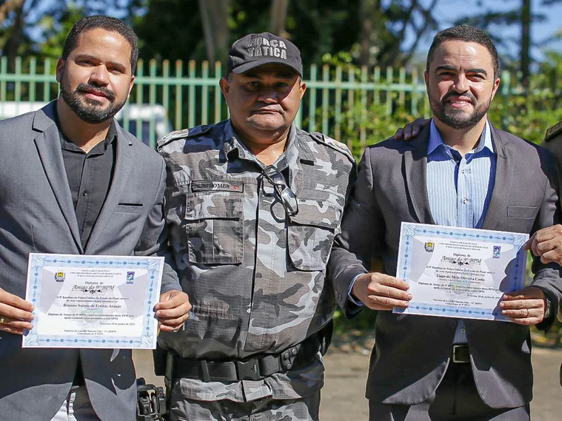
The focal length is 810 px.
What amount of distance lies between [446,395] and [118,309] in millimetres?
1215

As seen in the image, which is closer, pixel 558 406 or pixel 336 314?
pixel 558 406

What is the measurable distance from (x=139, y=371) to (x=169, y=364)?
3769 millimetres

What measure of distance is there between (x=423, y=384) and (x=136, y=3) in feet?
55.0

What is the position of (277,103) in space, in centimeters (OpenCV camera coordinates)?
(-1, -41, 311)

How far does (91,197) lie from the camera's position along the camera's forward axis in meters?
2.83

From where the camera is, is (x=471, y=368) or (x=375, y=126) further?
(x=375, y=126)

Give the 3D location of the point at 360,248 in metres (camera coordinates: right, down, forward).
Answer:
(0.31, 0.15, 3.15)

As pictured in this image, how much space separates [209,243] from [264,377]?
1.81 ft

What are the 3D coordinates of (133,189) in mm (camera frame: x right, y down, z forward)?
(-512, -75, 2873)

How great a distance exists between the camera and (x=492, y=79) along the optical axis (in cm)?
299

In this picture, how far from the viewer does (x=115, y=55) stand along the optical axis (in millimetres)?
2866

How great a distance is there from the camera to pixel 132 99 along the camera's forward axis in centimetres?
1000

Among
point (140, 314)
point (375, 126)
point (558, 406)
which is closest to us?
point (140, 314)

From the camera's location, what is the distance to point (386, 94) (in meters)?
7.91

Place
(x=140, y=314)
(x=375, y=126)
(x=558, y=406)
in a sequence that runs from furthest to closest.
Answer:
(x=375, y=126), (x=558, y=406), (x=140, y=314)

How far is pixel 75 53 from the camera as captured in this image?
9.38ft

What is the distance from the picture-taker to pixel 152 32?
16.3 metres

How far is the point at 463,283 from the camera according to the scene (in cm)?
279

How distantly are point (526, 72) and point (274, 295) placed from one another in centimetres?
1486

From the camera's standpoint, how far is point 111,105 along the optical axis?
2.85 m

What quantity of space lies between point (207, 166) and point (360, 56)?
12162 millimetres
